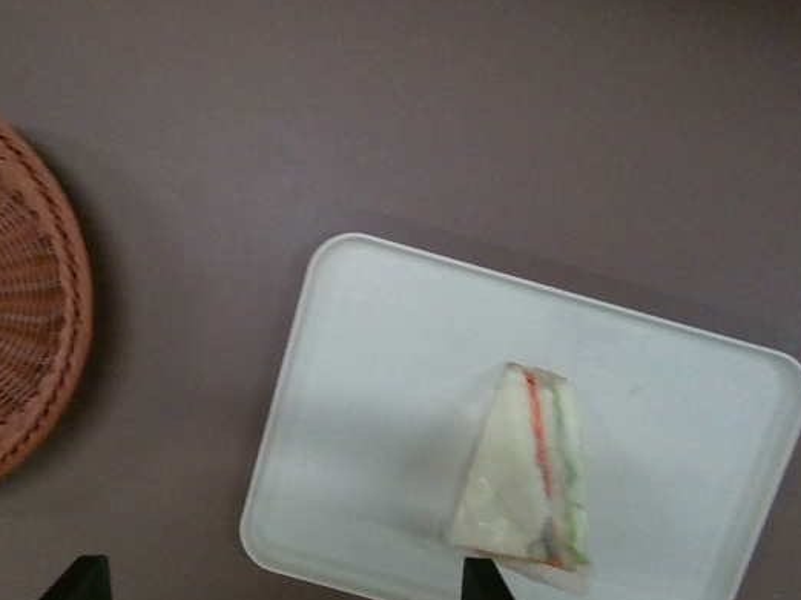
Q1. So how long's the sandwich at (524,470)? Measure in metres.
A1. 0.146

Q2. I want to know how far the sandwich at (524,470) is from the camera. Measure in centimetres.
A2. 42.5

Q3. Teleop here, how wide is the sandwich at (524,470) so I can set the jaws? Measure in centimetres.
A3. 8.2

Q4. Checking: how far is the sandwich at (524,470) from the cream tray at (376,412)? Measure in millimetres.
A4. 114

